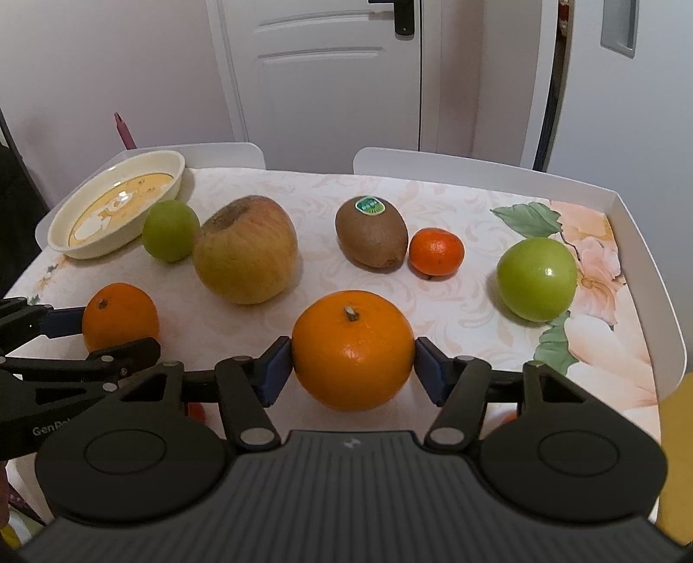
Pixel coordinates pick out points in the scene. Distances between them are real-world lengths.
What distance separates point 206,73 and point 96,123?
552 mm

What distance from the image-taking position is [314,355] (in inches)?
4.81

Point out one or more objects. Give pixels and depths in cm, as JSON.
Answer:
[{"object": "floral cloth", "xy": [316, 194], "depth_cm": 30.7}, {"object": "sticker", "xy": [370, 206], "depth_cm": 22.8}, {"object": "small mandarin", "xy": [436, 251], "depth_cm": 20.9}]

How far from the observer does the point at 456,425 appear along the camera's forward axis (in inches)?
2.42

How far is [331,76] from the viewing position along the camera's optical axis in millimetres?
1038

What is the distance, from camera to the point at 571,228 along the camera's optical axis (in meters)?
0.25

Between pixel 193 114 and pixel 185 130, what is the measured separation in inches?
3.08

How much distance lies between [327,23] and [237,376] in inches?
47.17

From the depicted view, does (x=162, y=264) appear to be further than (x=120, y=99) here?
No

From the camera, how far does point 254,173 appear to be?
0.34 m

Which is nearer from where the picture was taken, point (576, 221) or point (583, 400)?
point (583, 400)

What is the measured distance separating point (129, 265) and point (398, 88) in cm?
105.3

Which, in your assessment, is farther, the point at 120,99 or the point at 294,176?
the point at 120,99

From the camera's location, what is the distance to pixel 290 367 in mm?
127

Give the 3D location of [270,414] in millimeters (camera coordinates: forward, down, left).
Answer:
(162, 80, 44)

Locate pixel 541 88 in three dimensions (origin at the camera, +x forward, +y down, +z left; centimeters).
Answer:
(25.6, -19.1, -20.1)

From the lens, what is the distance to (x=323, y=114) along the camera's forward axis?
116.3 centimetres

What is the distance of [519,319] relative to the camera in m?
0.20
